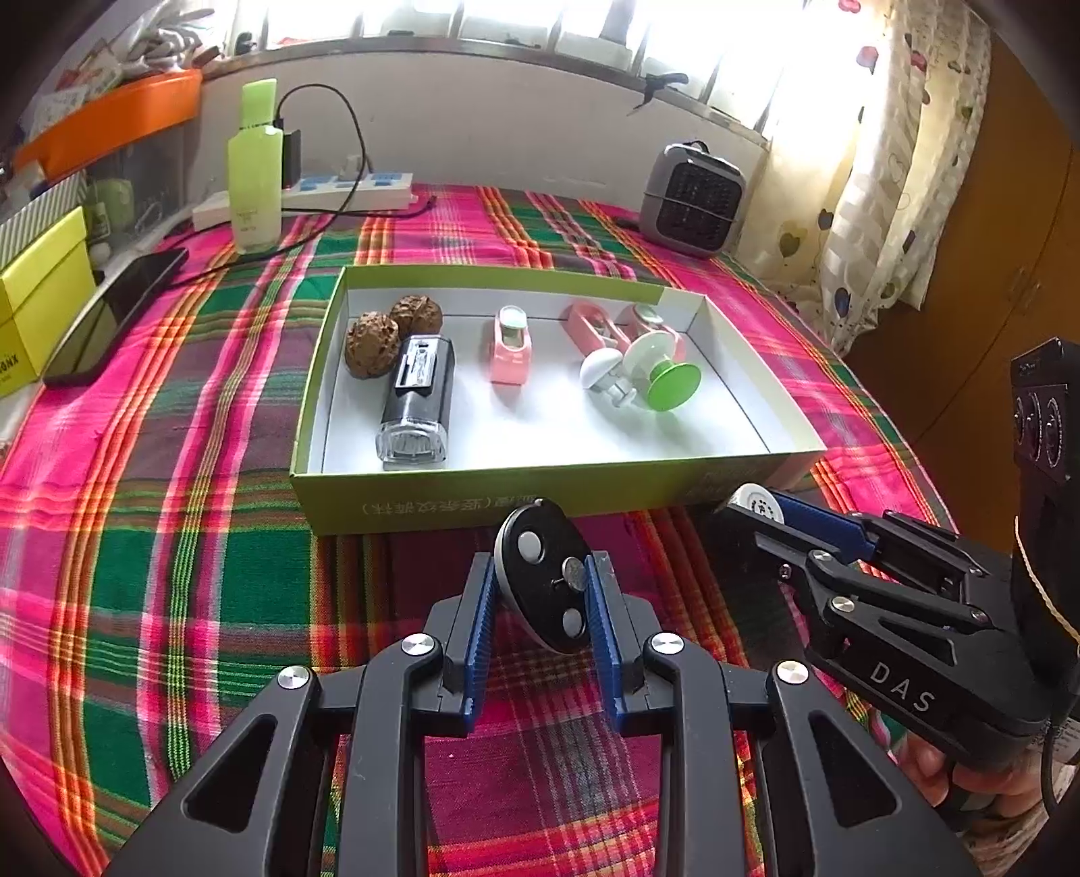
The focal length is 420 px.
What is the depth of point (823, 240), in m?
0.58
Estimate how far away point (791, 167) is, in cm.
50.3
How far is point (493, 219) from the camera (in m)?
0.38
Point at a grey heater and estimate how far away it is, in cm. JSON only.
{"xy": [692, 193], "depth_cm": 38.2}
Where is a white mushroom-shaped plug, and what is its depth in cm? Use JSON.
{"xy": [601, 370], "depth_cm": 20.2}
